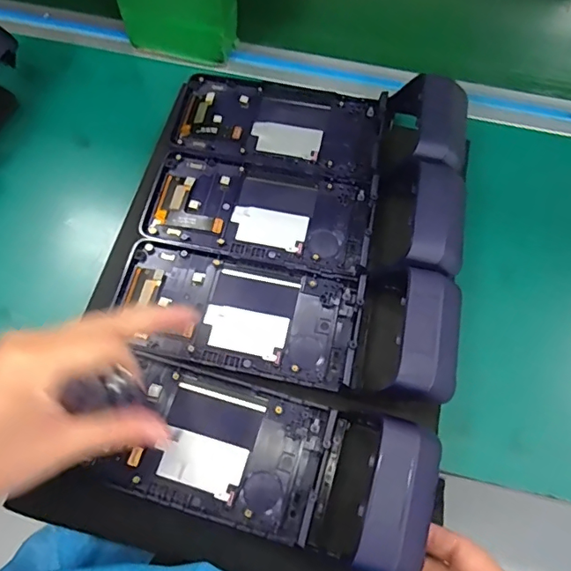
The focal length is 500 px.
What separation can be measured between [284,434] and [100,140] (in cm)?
29.1

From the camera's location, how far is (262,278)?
356 mm

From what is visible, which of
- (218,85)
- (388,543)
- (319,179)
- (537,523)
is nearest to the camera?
(388,543)

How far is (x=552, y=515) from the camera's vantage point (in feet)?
4.036

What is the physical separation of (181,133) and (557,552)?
4.315ft

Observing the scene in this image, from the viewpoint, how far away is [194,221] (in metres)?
0.373

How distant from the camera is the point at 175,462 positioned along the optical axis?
304 millimetres

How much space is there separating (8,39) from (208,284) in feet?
0.870

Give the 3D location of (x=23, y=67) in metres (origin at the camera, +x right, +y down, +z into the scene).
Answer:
(-0.229, -0.190, 0.440)

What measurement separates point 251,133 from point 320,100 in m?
0.069

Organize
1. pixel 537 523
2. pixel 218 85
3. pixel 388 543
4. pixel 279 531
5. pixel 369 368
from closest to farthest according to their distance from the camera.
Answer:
pixel 388 543, pixel 279 531, pixel 369 368, pixel 218 85, pixel 537 523

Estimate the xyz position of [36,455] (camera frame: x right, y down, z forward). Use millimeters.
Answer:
(-116, 79, 234)

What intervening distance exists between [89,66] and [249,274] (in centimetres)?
26.5

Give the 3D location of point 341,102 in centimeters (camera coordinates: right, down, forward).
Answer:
(4.7, -15.2, 42.0)

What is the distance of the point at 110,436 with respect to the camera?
0.246 metres

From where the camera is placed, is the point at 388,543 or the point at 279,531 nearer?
the point at 388,543

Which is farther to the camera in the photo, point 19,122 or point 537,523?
point 537,523

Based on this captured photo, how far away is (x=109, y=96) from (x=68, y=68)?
0.051 meters

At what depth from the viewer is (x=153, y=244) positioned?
36.4cm

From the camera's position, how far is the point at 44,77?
44.2cm

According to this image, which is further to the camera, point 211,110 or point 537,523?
point 537,523

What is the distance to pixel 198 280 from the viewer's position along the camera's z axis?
352 millimetres

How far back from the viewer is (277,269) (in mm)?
358
